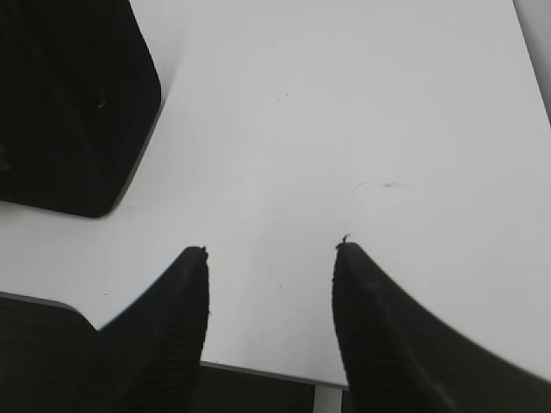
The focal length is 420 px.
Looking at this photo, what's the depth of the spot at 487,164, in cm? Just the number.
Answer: 45
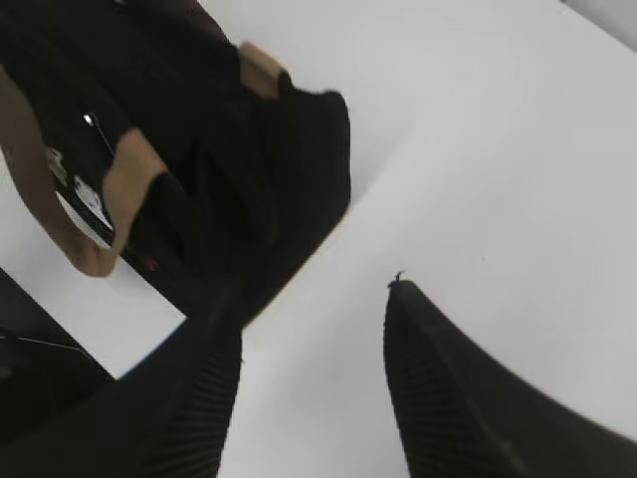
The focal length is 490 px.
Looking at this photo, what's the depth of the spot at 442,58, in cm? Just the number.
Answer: 49
